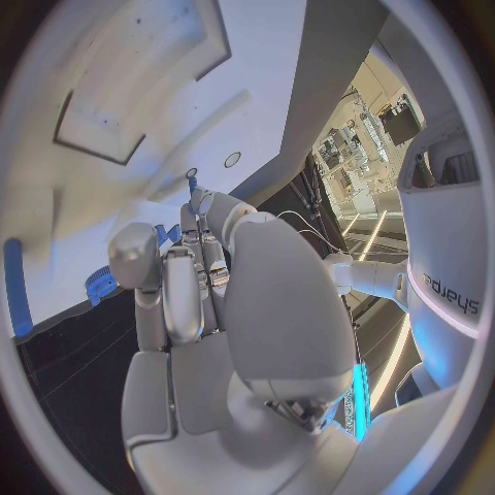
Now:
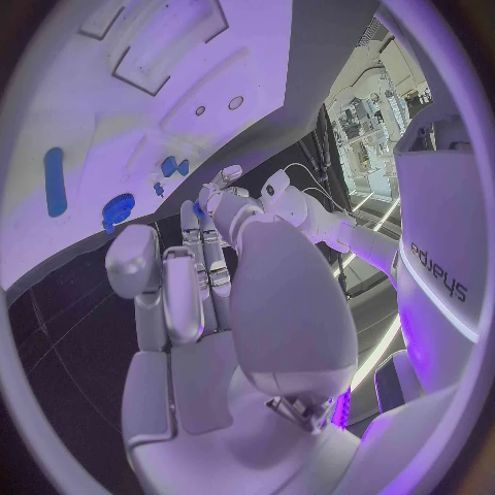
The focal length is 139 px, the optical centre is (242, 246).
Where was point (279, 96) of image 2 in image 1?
[276, 144]
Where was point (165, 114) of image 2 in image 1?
[148, 181]
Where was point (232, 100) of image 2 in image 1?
[228, 157]
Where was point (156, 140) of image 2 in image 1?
[139, 211]
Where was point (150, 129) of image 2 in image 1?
[130, 200]
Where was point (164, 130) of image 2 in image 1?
[148, 199]
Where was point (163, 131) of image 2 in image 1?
[147, 200]
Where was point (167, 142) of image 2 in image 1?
[153, 211]
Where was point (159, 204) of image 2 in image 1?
hidden
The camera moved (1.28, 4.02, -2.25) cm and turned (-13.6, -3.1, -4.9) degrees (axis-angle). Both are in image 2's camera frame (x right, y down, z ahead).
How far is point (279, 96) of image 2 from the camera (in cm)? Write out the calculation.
Same point in image 1: (276, 144)
Lens distortion: too large to triangulate
Estimated depth ≈ 17.6 cm
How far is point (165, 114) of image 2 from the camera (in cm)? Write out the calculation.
Same point in image 1: (148, 181)
Lens distortion: too large to triangulate
Estimated depth ≈ 10.6 cm
